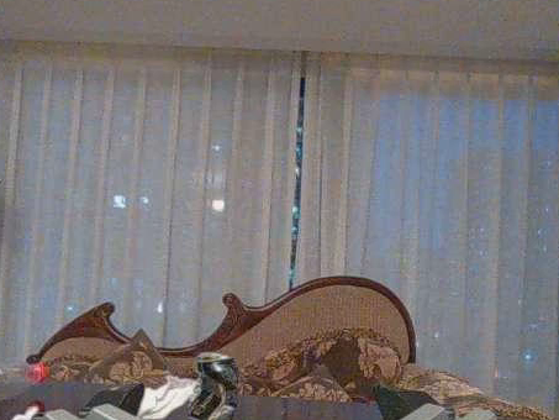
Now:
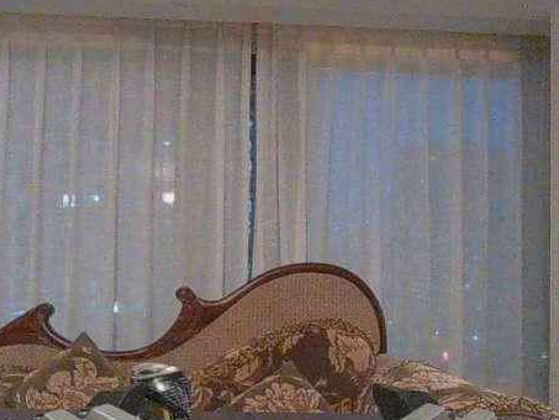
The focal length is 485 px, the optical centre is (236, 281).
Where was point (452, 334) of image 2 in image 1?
[483, 347]
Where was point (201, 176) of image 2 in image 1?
[250, 190]
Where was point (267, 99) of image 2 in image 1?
[313, 120]
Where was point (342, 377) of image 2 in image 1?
[370, 382]
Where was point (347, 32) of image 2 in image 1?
[393, 57]
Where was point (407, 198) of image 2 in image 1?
[445, 215]
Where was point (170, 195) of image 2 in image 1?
[220, 207]
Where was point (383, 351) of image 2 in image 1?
[411, 360]
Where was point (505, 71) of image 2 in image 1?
[549, 94]
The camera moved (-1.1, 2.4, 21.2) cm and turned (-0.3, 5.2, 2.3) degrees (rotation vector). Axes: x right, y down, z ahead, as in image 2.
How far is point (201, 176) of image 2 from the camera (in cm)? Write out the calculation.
Same point in image 1: (250, 190)
Lens distortion: small
Without the rotation = (250, 190) rotated by (0.3, -5.2, -2.3) degrees = (202, 188)
Disparity in y = 188 - 176 = 12 px
Pixels from centre = 188 - 281 = -93 px
Depth = (focal length * move down - pixels from centre * move ahead) / disparity = (485 * 2.4 - (-93) * 21.2) / 12 = (1164 - (-1971.6)) / 12 = 3135.6 / 12 = 261.3 cm
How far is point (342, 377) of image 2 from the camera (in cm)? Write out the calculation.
Same point in image 1: (370, 382)
Lens distortion: small
Without the rotation = (370, 382) rotated by (0.3, -5.2, -2.3) degrees = (327, 373)
Disparity in x = 327 - 342 = -15 px
Pixels from centre = 327 - 236 = 91 px
Depth = (focal length * move right - pixels from centre * move ahead) / disparity = (485 * (-1.1) - 91 * 21.2) / (-15) = (-533.5 - 1929.2) / (-15) = -2462.7 / (-15) = 164.2 cm
